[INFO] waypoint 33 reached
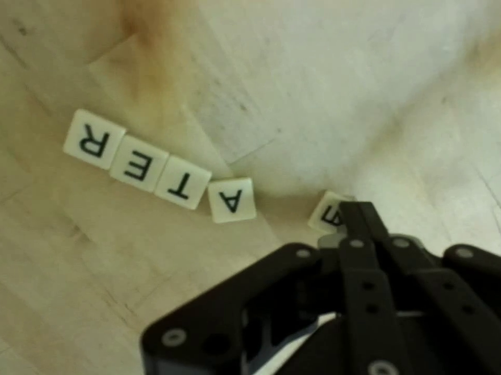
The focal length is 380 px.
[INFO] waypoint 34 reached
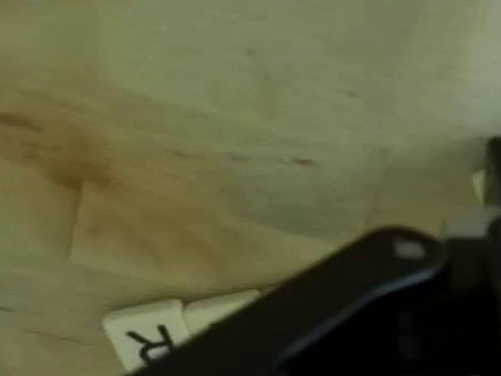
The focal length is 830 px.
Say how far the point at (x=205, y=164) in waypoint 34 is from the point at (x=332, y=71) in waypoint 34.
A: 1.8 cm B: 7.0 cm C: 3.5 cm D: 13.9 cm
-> C
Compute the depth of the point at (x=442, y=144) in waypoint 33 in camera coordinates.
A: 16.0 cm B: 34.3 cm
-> A
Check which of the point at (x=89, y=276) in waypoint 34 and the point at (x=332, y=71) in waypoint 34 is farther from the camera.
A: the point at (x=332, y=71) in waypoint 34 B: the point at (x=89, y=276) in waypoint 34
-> B
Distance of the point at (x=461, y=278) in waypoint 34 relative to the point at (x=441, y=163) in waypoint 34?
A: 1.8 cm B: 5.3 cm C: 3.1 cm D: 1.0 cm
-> B
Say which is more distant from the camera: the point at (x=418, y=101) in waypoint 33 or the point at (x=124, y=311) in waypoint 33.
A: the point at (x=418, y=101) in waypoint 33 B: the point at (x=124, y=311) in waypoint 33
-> B
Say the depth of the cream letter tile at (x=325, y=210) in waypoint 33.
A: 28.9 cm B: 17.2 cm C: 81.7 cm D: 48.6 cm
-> B
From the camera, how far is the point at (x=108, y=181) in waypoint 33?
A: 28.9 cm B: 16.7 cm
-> B
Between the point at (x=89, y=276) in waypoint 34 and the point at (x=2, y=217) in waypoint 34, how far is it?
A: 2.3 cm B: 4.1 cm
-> A
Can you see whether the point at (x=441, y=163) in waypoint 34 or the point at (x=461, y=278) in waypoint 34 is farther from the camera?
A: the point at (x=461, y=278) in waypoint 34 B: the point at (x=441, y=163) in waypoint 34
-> B
